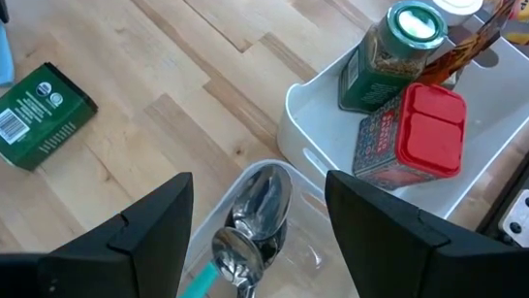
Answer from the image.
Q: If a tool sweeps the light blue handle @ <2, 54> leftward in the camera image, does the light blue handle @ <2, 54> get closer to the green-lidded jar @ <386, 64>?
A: no
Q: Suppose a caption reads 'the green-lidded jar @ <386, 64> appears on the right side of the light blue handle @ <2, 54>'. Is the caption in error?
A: no
